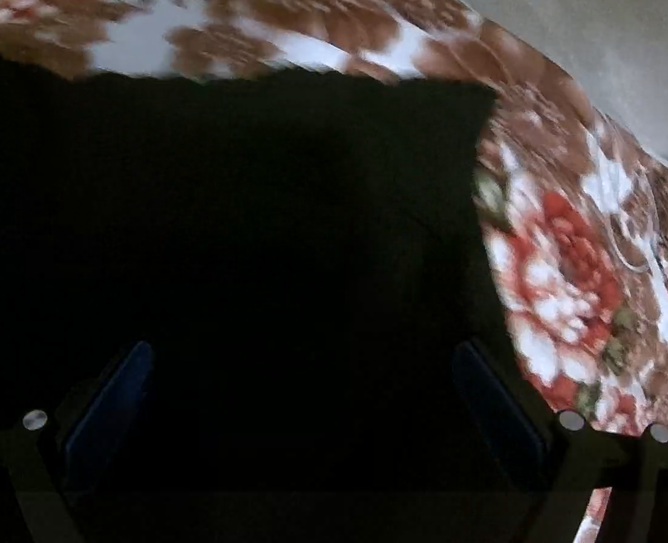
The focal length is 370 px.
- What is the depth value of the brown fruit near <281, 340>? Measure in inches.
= no brown fruit in this image
